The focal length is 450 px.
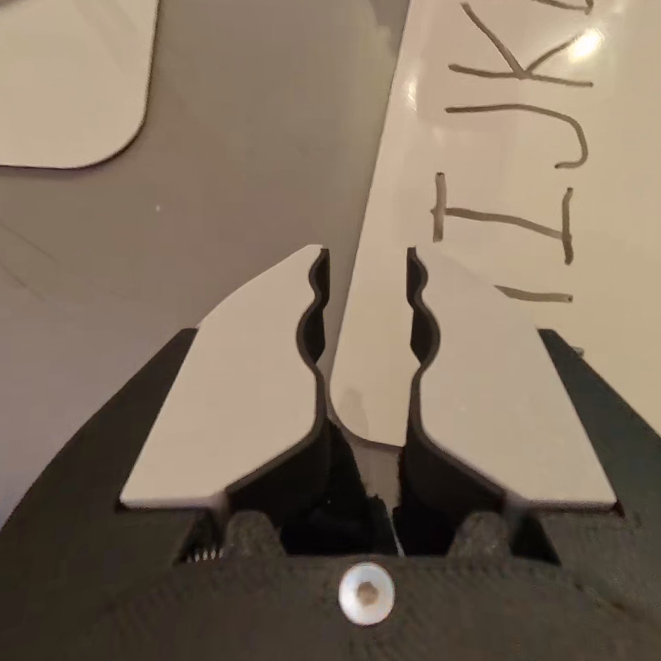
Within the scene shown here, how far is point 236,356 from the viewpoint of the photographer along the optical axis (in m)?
0.089

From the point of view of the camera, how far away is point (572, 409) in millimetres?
74

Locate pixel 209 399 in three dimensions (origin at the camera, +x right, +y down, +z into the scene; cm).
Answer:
(-2.0, 1.1, 8.0)

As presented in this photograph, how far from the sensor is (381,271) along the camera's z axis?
0.194 meters

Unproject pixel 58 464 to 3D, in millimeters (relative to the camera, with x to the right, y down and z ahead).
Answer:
(-40, 19, 72)

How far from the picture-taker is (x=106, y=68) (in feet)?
0.648

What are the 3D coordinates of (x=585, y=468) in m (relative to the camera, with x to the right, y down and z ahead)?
(0.038, 0.020, 0.066)

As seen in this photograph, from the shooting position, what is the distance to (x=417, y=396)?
78mm

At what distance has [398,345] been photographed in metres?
0.190

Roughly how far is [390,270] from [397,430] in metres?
0.067

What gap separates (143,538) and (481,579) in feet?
0.139

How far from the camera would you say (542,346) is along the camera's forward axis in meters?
0.086

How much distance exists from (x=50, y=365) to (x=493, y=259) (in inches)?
7.37

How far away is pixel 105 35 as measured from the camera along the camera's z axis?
0.200 m

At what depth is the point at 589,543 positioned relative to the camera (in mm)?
58
